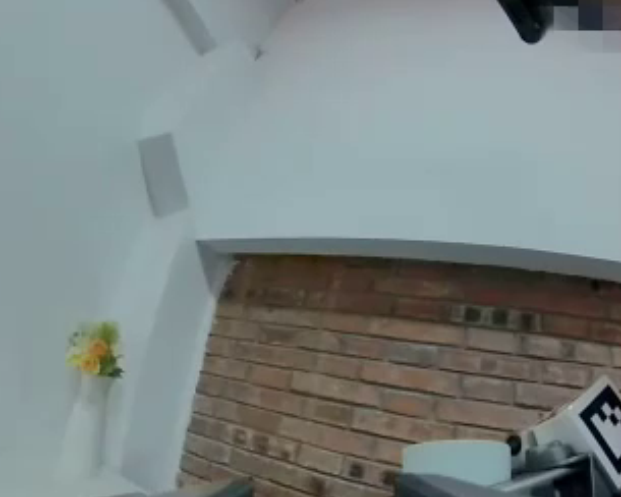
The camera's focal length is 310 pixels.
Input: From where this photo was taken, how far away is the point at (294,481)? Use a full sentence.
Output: The point at (294,481) is at a depth of 0.564 meters.
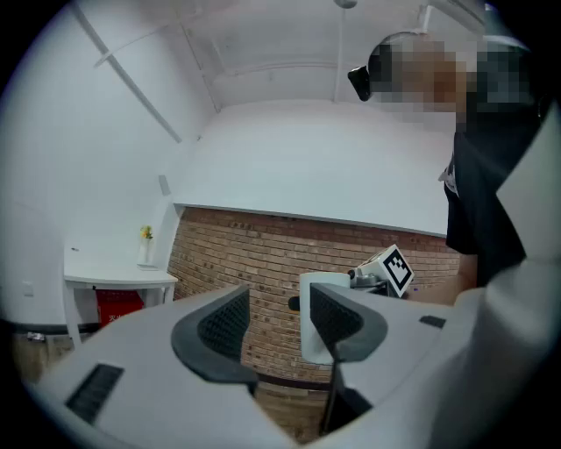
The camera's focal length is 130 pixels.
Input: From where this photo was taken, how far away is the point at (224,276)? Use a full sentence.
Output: The point at (224,276) is at a depth of 0.990 meters.
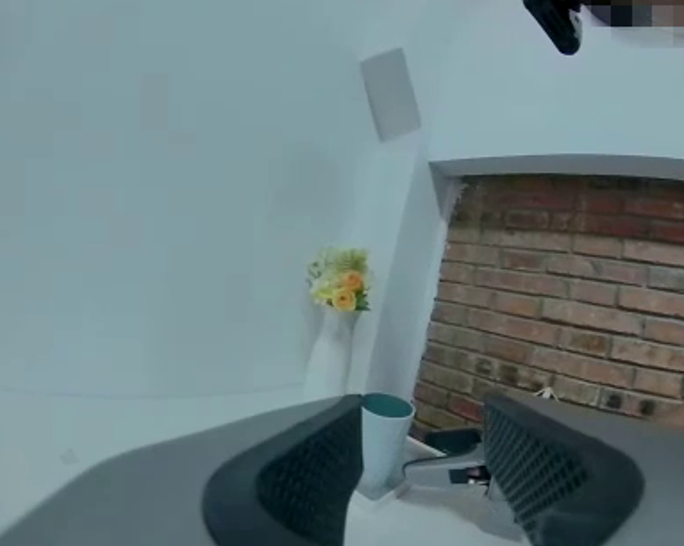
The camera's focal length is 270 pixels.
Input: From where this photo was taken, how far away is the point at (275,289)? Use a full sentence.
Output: The point at (275,289) is at a depth of 0.595 meters.
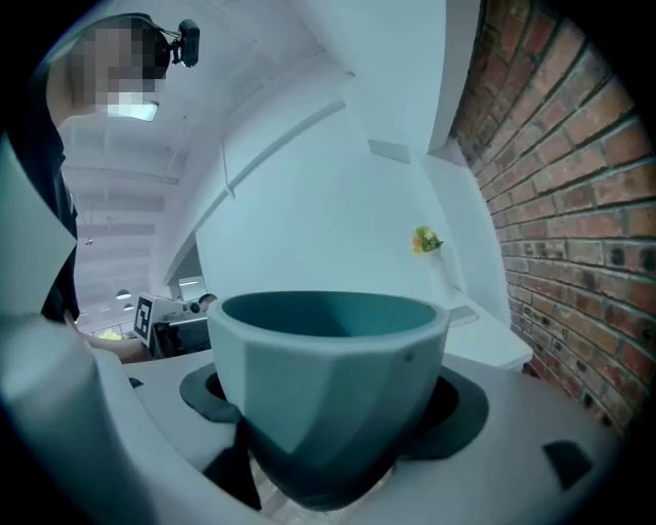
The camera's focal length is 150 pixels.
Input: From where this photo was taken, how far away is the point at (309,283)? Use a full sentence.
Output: The point at (309,283) is at a depth of 1.015 meters.
